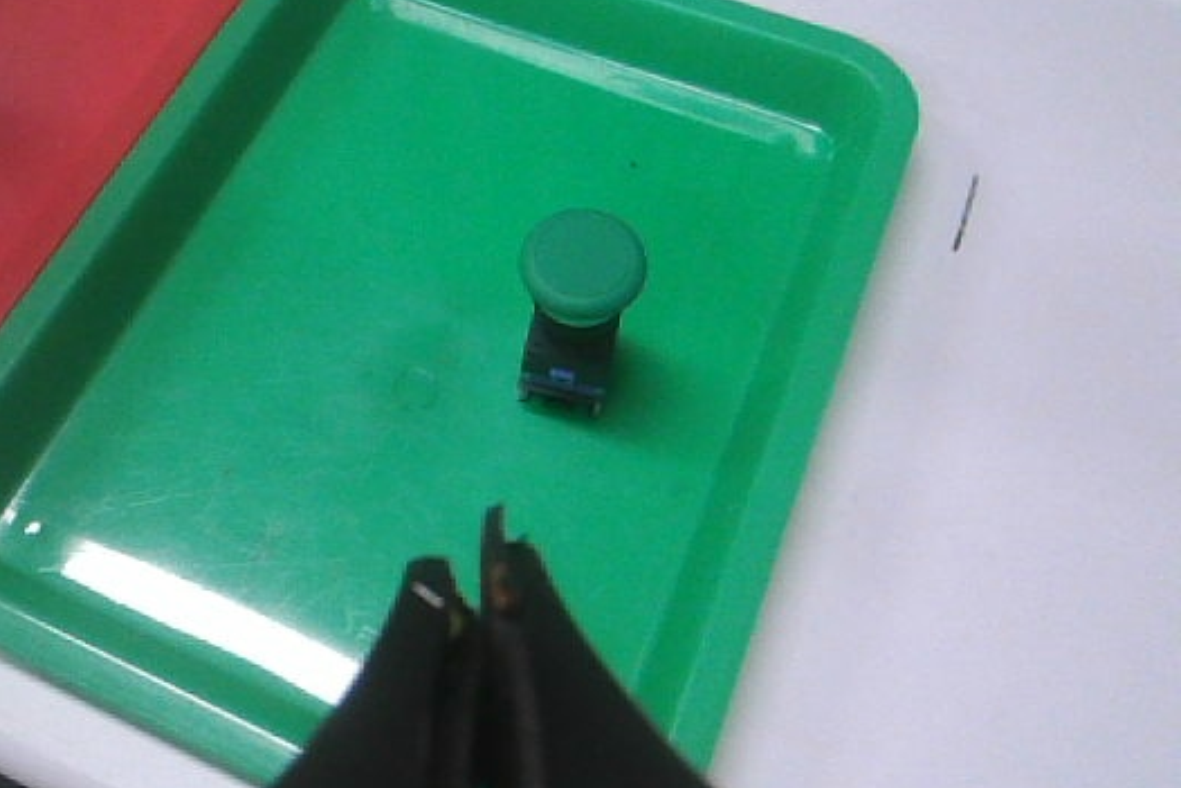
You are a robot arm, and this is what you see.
### How much jaw opening does the green button seen at x=584, y=261 require? Answer in mm. Just the number.
38

### Camera-to-green button seen at x=584, y=261 range? Answer in mm. Just the number.
328

